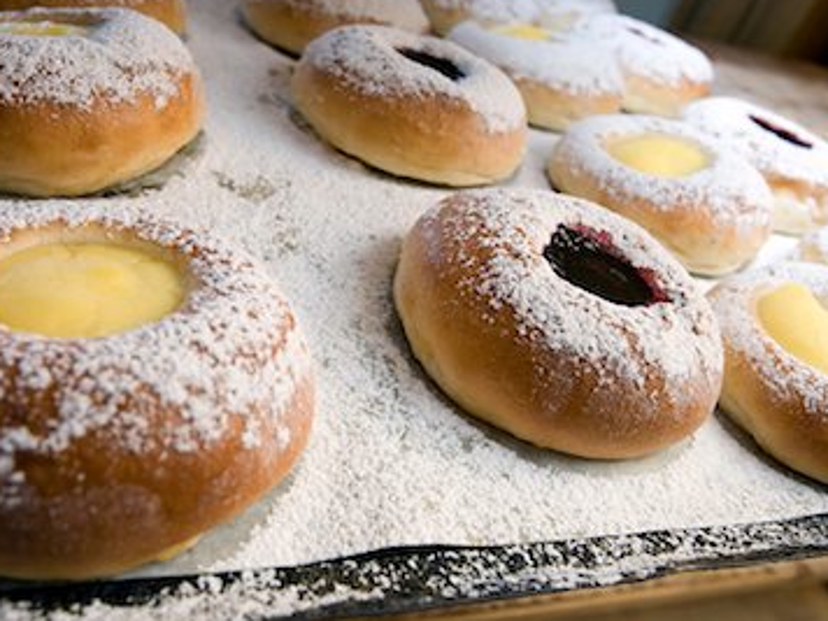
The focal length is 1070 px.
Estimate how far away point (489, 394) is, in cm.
28.0
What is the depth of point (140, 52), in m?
0.332
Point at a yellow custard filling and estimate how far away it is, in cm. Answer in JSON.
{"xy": [82, 289], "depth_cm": 24.7}
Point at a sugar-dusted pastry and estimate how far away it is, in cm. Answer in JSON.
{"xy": [70, 389], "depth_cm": 21.9}
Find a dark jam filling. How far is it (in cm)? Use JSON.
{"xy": [601, 268], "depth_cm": 31.0}
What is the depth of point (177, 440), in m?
0.224
